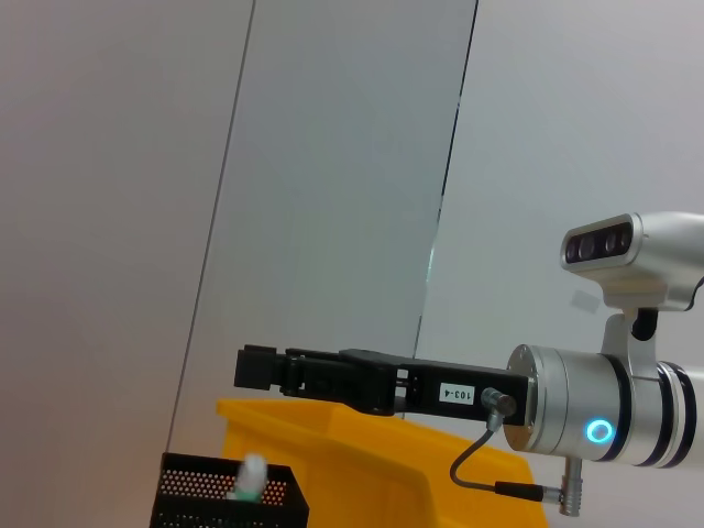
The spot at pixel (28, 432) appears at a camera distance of 44 centimetres.
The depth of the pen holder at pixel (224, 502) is 31 centimetres.
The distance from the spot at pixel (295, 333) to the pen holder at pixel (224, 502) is 35 centimetres.
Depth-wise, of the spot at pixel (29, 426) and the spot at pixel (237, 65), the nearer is the spot at pixel (29, 426).
